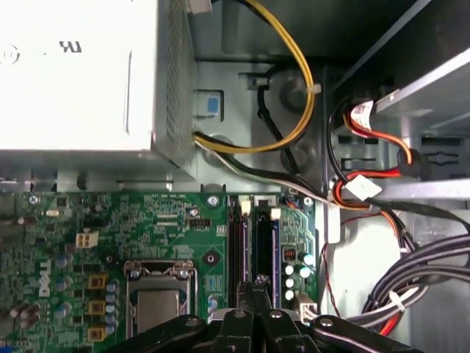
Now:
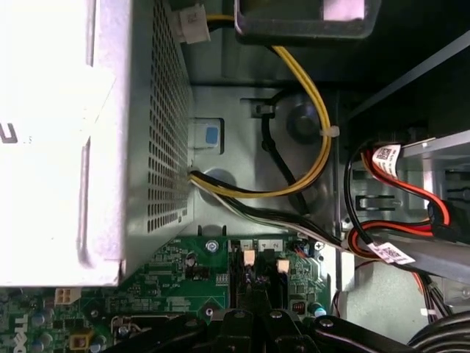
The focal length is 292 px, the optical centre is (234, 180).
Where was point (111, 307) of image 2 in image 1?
[124, 254]
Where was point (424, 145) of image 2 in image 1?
[392, 98]
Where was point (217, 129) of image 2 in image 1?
[217, 99]
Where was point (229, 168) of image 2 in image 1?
[228, 134]
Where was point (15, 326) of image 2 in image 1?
[40, 270]
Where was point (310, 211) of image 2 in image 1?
[300, 172]
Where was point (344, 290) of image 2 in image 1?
[330, 242]
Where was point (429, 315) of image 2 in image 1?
[402, 253]
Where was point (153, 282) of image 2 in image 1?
[160, 232]
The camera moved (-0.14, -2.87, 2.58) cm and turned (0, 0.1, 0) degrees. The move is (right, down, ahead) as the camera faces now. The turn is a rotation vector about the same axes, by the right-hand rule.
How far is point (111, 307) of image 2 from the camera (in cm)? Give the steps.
Same point in image 1: (124, 254)
Lens distortion: small
With the camera's turn undone = (124, 254) rotated by (0, -0.1, 0) degrees = (123, 254)
Disparity in y = 254 − 307 = -53 px
Pixels from centre = 254 − 180 = 74 px
Depth = (focal length × move down − pixels from centre × move ahead) ÷ disparity = (292 × (-2.87) − 74 × 2.58) ÷ (-53) = (-838.04 − 190.92) ÷ (-53) = -1028.96 ÷ (-53) = 19.4 cm
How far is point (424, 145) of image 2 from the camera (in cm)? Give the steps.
Same point in image 1: (392, 98)
Lens distortion: small
With the camera's turn undone = (392, 98) rotated by (0, -0.1, 0) degrees = (391, 98)
Disparity in y = 98 − 145 = -47 px
Pixels from centre = 98 − 180 = -82 px
Depth = (focal length × move down − pixels from centre × move ahead) ÷ disparity = (292 × (-2.87) − (-82) × 2.58) ÷ (-47) = (-838.04 − (-211.56)) ÷ (-47) = -626.48 ÷ (-47) = 13.3 cm
